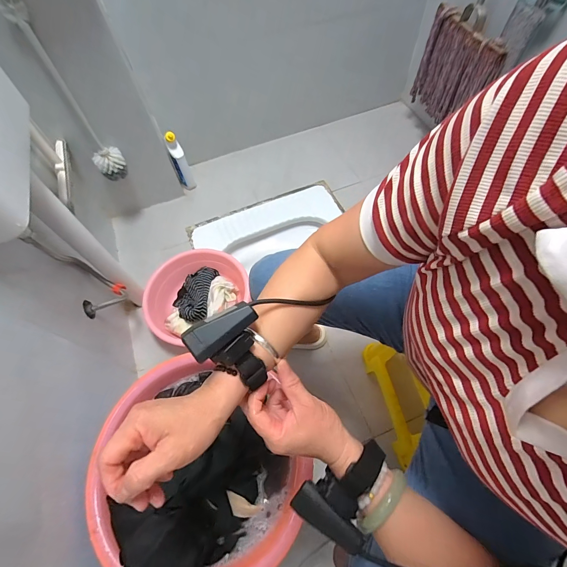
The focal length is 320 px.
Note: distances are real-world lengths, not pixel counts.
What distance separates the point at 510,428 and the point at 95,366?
748mm

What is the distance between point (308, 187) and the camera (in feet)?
3.924

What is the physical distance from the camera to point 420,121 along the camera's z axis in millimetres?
1296

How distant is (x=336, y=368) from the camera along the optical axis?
0.861m

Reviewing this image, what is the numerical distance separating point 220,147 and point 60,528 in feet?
4.603

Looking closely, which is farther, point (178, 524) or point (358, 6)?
point (358, 6)

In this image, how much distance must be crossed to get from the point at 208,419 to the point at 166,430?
3.6 centimetres

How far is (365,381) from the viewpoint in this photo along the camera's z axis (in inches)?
33.59

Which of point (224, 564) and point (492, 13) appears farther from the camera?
point (492, 13)

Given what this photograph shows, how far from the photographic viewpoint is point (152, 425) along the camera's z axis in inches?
10.20

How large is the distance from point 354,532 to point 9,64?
108.5cm

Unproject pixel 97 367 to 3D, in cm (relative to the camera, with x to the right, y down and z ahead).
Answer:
(-41.3, 18.8, 70.2)

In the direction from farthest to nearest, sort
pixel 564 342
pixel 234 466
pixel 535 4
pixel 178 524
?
pixel 535 4
pixel 234 466
pixel 178 524
pixel 564 342

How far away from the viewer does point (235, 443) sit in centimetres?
52.3

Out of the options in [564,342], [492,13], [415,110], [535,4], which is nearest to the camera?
[564,342]

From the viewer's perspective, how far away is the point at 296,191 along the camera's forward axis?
118.8 cm

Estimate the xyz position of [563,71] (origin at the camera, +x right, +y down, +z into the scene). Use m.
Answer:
(0.148, -0.112, 0.167)

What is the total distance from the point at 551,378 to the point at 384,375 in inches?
22.98

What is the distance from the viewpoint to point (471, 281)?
225 millimetres

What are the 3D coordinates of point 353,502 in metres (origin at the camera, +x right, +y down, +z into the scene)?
(0.065, 0.205, 0.295)

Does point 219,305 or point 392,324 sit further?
point 219,305

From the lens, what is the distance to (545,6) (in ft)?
2.492

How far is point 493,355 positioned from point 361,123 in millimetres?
1303
